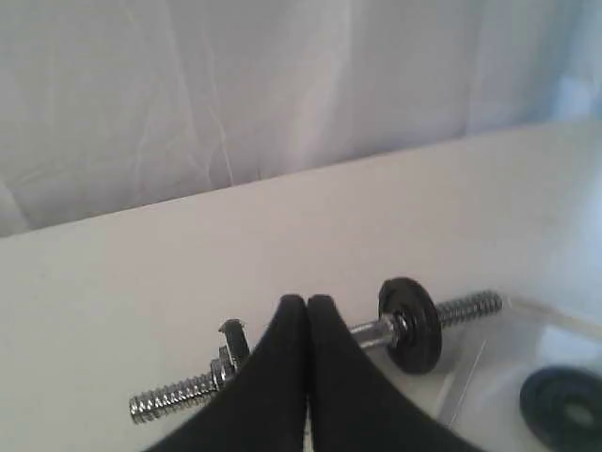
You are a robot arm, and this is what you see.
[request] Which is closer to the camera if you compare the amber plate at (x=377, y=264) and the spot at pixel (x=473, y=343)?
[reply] No amber plate in this image.
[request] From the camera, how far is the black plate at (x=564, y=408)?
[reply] Roughly 395 millimeters.
